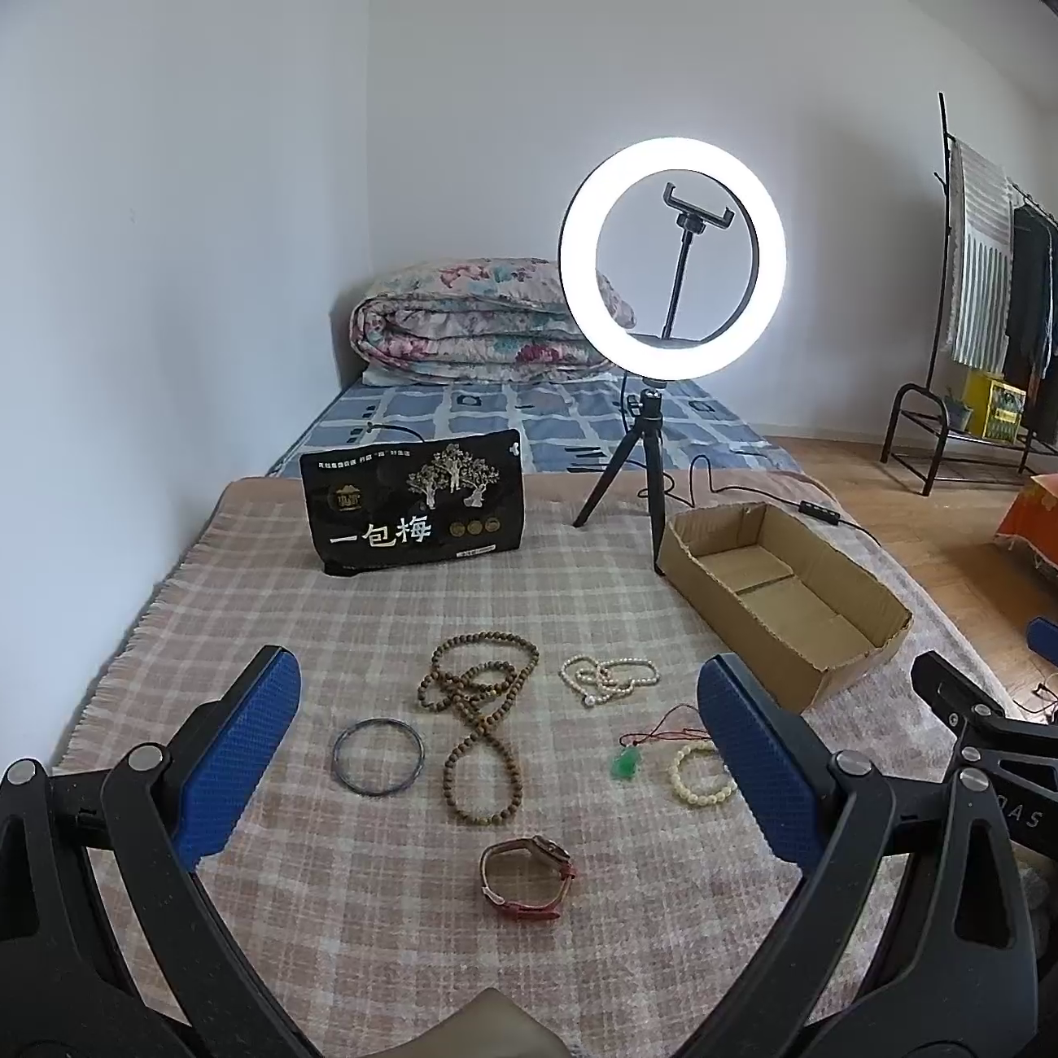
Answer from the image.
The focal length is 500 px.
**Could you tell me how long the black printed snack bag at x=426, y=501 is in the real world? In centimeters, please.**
23.5

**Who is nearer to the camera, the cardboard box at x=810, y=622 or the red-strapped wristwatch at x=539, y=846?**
red-strapped wristwatch

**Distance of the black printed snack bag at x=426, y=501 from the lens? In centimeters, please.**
53.9

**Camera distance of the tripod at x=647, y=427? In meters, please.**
0.537

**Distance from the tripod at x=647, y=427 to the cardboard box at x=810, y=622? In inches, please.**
11.1

